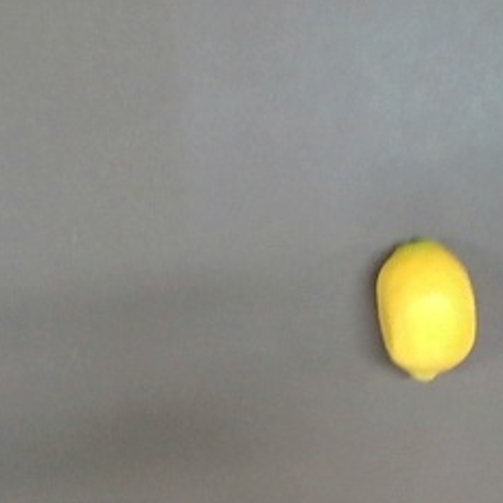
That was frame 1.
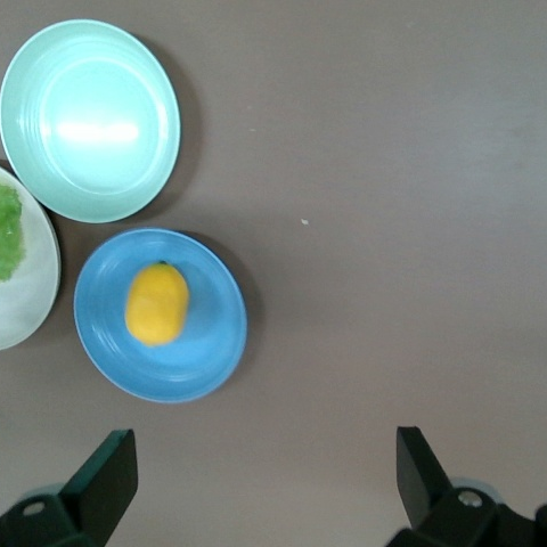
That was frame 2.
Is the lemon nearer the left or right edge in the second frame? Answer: Left
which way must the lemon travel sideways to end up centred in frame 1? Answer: Left
